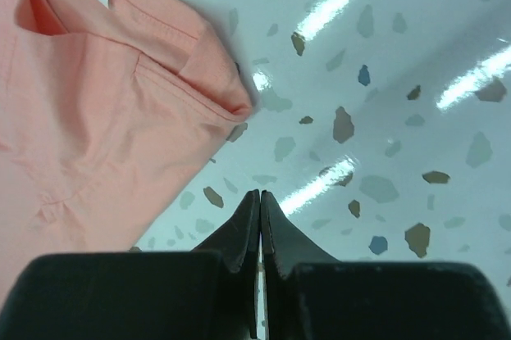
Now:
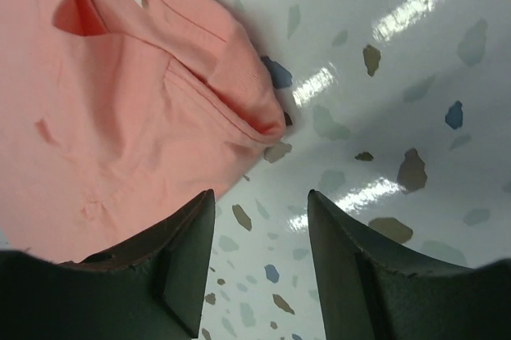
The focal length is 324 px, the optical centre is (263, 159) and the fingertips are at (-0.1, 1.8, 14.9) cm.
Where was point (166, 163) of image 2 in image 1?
[137, 152]
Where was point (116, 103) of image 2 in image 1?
[80, 100]
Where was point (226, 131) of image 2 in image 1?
[202, 114]
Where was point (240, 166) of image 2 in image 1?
[212, 146]
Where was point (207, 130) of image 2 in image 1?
[182, 116]
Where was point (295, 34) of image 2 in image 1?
[237, 32]
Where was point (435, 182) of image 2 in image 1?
[360, 129]
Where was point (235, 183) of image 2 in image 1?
[203, 166]
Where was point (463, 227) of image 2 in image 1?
[386, 159]
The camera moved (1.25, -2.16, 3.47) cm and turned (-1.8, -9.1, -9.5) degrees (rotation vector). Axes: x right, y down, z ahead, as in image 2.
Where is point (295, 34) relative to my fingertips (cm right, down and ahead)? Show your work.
In image 1: (237, 32)
Lens distortion: small
With the camera's turn undone = (237, 32) rotated by (1.8, 9.1, 9.5) degrees = (311, 21)
Parallax in x = 311 − 295 = 16 px
Pixels from centre = 311 − 263 = 48 px
Depth = (focal length × move right − pixels from centre × move ahead) ÷ parallax = (324 × 1.25 − 48 × 3.47) ÷ 16 = (405 − 166.56) ÷ 16 = 238.44 ÷ 16 = 14.9 cm
Right of the camera = (x − centre x) × depth ÷ focal length = (295 − 263) × 14.9 ÷ 324 = 1.5 cm
Down from the camera = (y − centre y) × depth ÷ focal length = (34 − 159) × 14.9 ÷ 324 = -5.7 cm
Offset = (right, down, depth) − fingertips = (1.5, -5.7, 14.9) − (-0.1, 1.8, 14.9) = (1.6, -7.5, 0.0) cm
Between the fingers? no
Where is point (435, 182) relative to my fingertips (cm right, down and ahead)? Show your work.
In image 1: (360, 129)
Lens distortion: small
With the camera's turn undone = (360, 129) rotated by (1.8, 9.1, 9.5) degrees = (424, 138)
Parallax in y = 138 − 182 = -44 px
Pixels from centre = 138 − 159 = -21 px
Depth = (focal length × move down − pixels from centre × move ahead) ÷ parallax = (324 × (-2.16) − (-21) × 3.47) ÷ (-44) = (-699.84 − (-72.87)) ÷ (-44) = -626.97 ÷ (-44) = 14.2 cm
Right of the camera = (x − centre x) × depth ÷ focal length = (435 − 263) × 14.2 ÷ 324 = 7.5 cm
Down from the camera = (y − centre y) × depth ÷ focal length = (182 − 159) × 14.2 ÷ 324 = 1.0 cm
Offset = (right, down, depth) − fingertips = (7.5, 1.0, 14.2) − (-0.1, 1.8, 14.9) = (7.6, -0.8, -0.7) cm
Between the fingers? no
